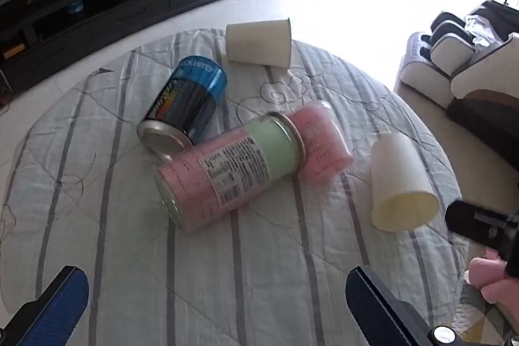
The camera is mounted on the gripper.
(1) the blue can how wide
(Unit: centimetres) Digits only.
Solution: 5.9
(2) What's the depth of the blue can in this frame in centimetres? Digits only.
Solution: 29.6
